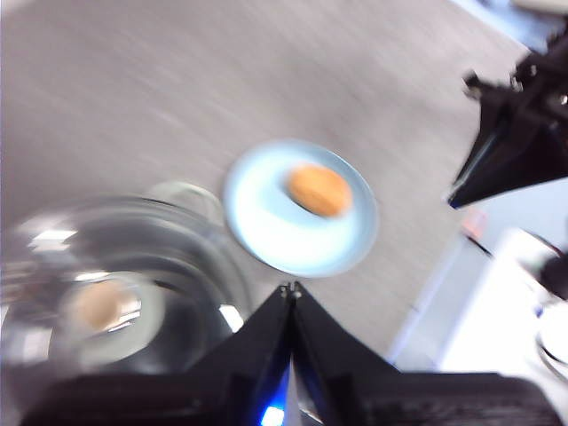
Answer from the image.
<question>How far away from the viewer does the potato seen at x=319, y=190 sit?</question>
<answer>53.3 centimeters.</answer>
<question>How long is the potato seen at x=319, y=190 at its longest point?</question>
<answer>9.5 centimeters.</answer>
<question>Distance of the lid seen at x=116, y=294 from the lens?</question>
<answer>30.6 centimeters.</answer>
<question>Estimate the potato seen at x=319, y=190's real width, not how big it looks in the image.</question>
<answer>6.3 centimeters.</answer>
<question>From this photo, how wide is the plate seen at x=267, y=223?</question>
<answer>22.0 centimeters.</answer>
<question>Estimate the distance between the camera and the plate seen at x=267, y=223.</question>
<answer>53.5 centimeters.</answer>
